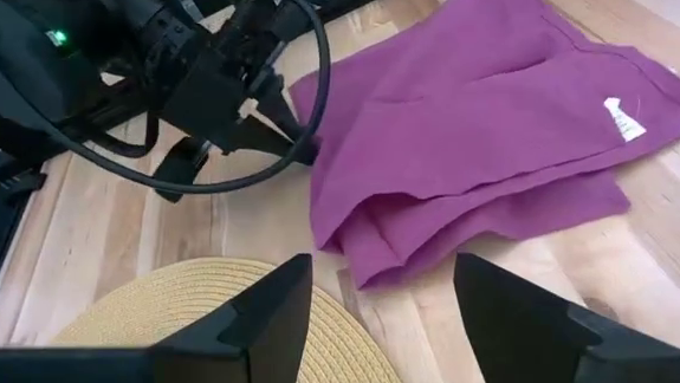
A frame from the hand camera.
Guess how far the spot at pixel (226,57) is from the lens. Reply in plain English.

The distance from the camera to the spot at pixel (226,57) is 24.7 cm.

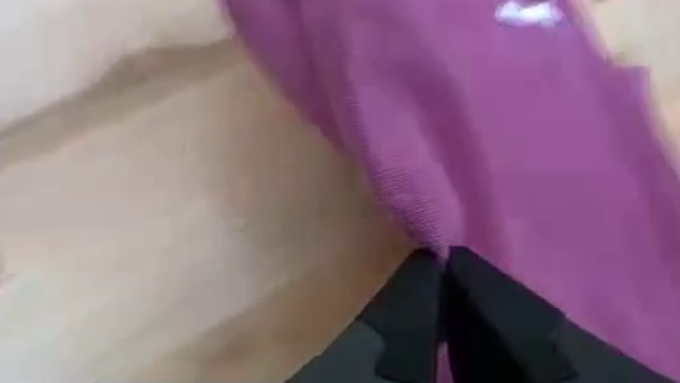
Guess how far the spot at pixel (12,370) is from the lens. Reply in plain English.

The distance from the camera to the spot at pixel (12,370) is 18.3 cm.

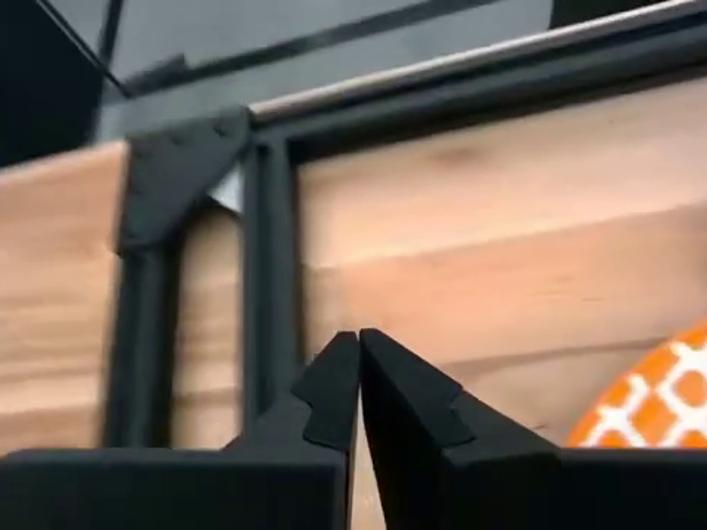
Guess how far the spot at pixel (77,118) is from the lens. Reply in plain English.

The distance from the camera to the spot at pixel (77,118) is 125.7 cm.

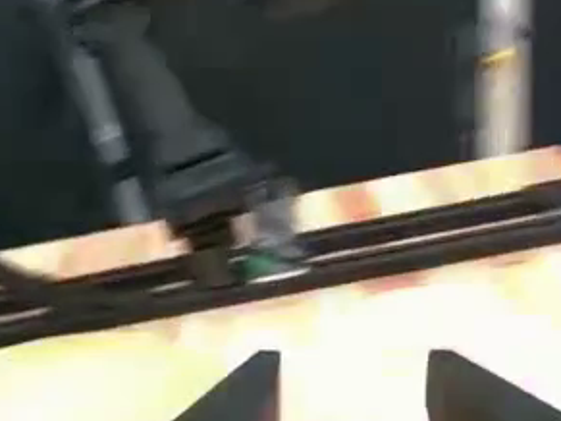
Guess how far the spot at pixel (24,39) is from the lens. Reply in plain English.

The distance from the camera to the spot at pixel (24,39) is 114.9 cm.

